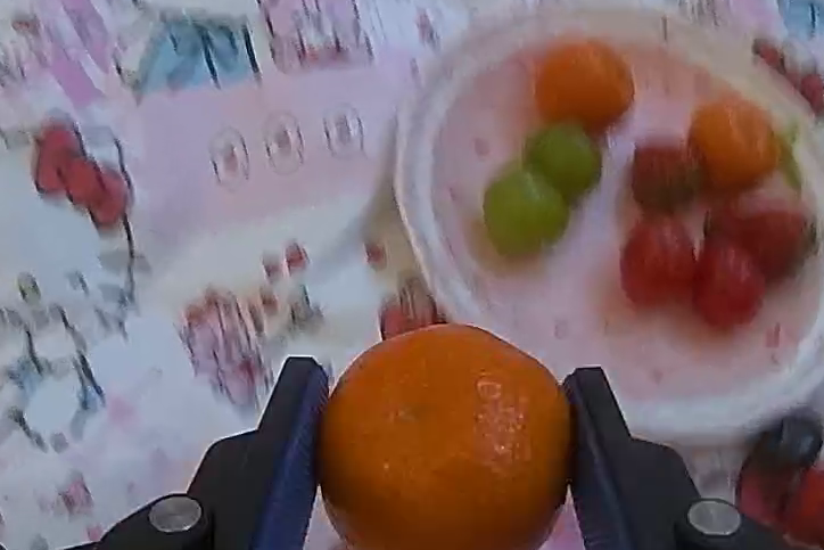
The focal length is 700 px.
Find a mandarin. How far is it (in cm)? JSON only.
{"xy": [446, 456], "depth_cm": 9.4}
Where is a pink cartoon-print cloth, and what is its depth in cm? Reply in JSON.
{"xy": [6, 182], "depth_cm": 22.3}
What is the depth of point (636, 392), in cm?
23.4
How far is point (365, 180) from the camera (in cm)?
25.5
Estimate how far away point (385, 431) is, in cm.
9.8
